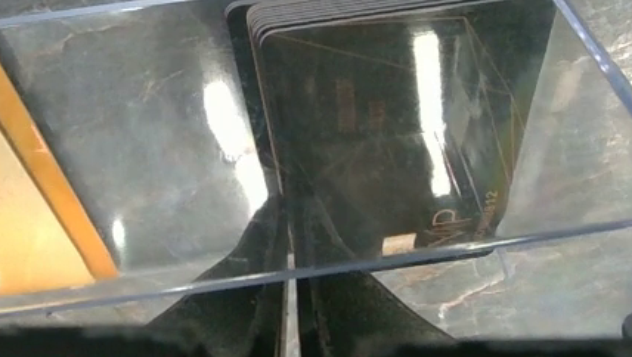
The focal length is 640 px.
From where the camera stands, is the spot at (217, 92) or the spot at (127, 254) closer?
spot at (217, 92)

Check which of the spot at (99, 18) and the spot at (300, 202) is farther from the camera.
spot at (300, 202)

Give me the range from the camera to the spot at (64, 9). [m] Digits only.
0.12

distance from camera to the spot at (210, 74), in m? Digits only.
0.13

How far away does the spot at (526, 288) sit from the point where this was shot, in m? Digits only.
0.23

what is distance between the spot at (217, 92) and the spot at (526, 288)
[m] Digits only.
0.15

